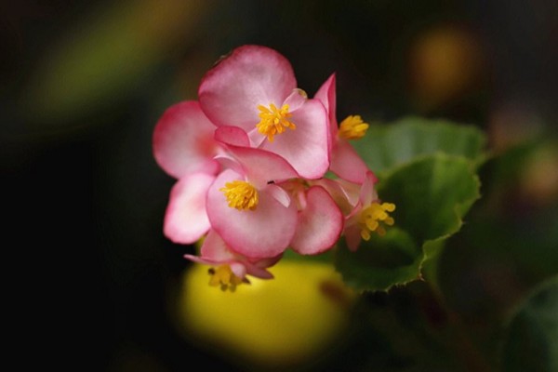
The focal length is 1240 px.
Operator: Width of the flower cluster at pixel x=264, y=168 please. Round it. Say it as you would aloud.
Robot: Four centimetres.
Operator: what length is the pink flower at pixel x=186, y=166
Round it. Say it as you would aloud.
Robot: Three centimetres.
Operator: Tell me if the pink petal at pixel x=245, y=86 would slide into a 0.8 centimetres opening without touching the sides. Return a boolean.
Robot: False
